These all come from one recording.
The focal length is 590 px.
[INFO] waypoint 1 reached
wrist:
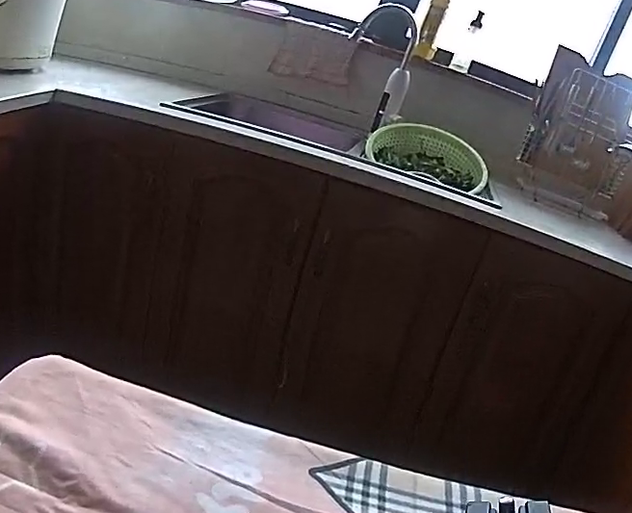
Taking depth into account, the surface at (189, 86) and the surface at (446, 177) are 0.8 meters apart.
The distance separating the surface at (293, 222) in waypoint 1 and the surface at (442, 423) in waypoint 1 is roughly 0.6 meters.
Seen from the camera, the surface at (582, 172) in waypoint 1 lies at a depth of 1.6 meters.
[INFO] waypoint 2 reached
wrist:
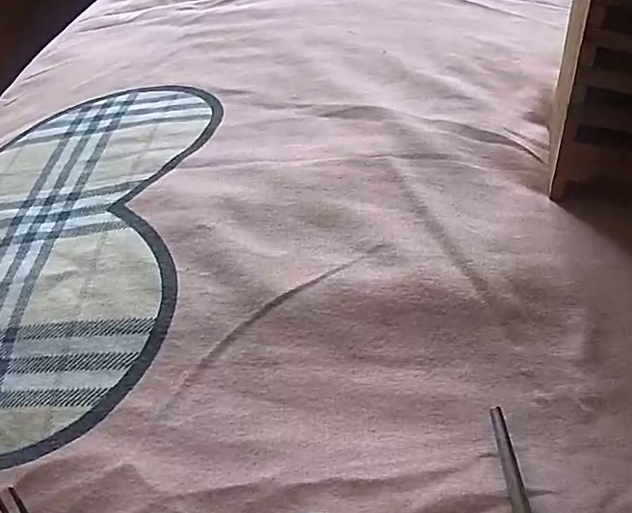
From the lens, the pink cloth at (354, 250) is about 0.2 meters away.
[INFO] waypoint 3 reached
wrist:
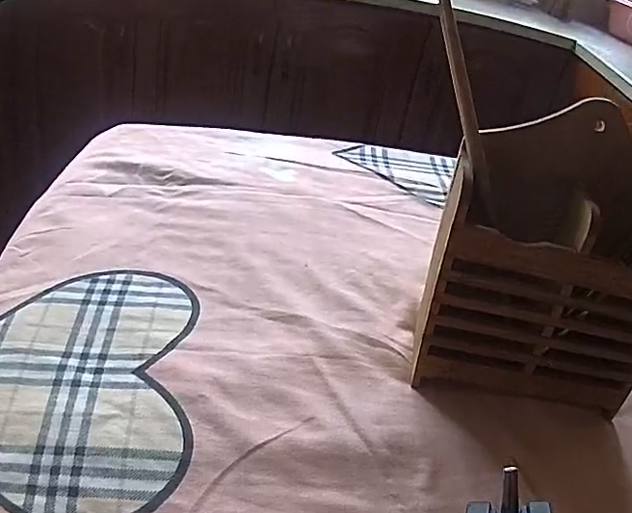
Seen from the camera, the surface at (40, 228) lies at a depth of 0.5 meters.
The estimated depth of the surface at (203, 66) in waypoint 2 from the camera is 0.3 meters.
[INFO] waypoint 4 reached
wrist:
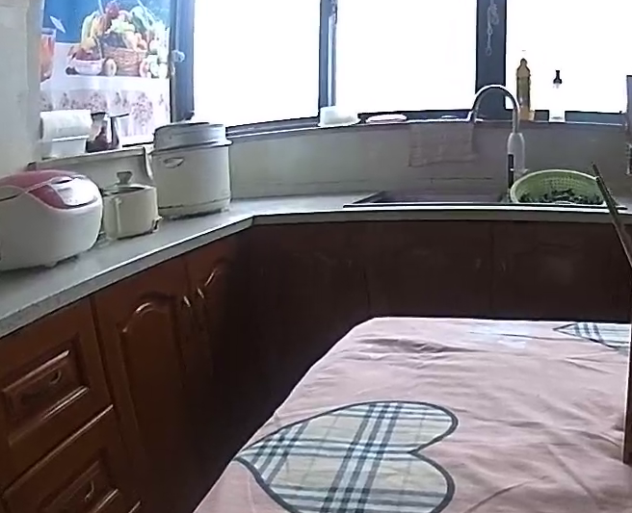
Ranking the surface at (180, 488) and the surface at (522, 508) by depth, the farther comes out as the surface at (180, 488).
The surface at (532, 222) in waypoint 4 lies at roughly 1.6 meters from the camera.
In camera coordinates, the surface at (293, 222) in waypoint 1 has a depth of 1.3 meters.
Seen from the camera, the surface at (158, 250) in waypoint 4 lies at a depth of 1.4 meters.
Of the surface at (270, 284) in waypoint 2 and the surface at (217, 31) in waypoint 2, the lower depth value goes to the surface at (270, 284) in waypoint 2.
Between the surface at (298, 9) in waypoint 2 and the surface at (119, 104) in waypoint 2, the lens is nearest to the surface at (119, 104) in waypoint 2.
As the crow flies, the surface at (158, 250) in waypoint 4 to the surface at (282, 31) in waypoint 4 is 1.4 meters.
